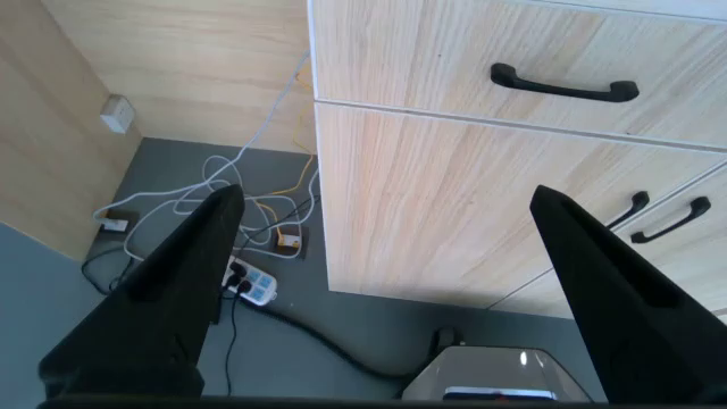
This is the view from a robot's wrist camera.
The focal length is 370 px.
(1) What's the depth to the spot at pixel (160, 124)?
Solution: 1118 millimetres
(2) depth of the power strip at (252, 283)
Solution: 995 millimetres
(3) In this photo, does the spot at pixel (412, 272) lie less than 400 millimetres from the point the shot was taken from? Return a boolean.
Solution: false
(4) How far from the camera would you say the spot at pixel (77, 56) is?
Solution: 901 millimetres
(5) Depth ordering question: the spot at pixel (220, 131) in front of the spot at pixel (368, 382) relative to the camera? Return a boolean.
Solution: false
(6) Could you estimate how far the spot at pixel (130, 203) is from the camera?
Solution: 1073 millimetres
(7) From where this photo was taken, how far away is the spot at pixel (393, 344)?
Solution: 973 millimetres
